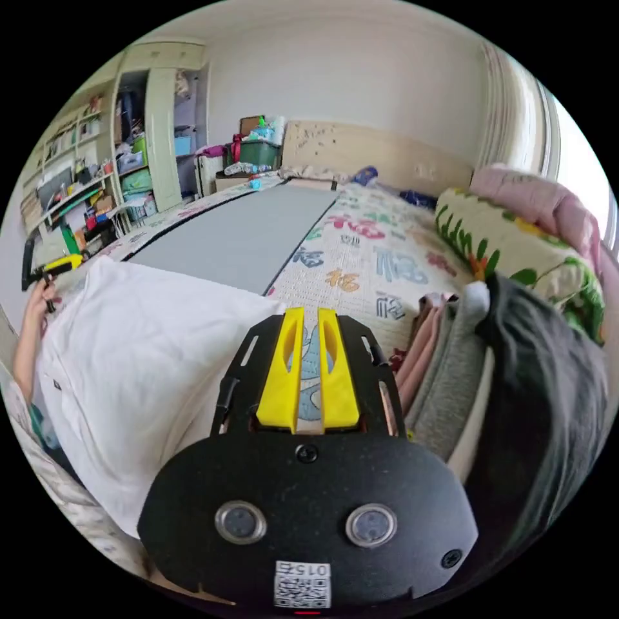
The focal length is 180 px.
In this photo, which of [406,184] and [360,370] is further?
[406,184]

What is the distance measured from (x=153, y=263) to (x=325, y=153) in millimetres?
2208

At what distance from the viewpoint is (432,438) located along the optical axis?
11.0cm

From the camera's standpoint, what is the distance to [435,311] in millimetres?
281

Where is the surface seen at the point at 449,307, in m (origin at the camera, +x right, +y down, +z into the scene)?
(0.205, -0.010, 0.222)

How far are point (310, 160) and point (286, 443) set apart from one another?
249.3cm

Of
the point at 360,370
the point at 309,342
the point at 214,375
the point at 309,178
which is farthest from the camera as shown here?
the point at 309,178

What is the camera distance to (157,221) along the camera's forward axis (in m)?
0.682

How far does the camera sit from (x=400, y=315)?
0.345 meters

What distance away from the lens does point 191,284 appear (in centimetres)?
31.9

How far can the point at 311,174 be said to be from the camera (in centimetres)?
152.1

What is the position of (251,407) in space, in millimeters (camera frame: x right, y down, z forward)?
(-22, 35, 62)

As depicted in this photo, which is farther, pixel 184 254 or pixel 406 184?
pixel 406 184

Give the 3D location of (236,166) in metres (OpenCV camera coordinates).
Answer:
(-0.832, -1.676, 1.576)

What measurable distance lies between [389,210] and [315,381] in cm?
113.0

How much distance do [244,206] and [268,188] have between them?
0.518 meters

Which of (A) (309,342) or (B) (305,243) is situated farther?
(B) (305,243)

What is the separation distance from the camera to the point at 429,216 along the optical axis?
3.723 feet

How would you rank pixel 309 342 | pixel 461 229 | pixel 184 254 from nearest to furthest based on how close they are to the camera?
1. pixel 309 342
2. pixel 184 254
3. pixel 461 229

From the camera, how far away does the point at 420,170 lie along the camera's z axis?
1.441 meters

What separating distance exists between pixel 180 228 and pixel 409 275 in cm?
79.1

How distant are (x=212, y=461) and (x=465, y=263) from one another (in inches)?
37.58

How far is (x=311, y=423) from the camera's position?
206 millimetres
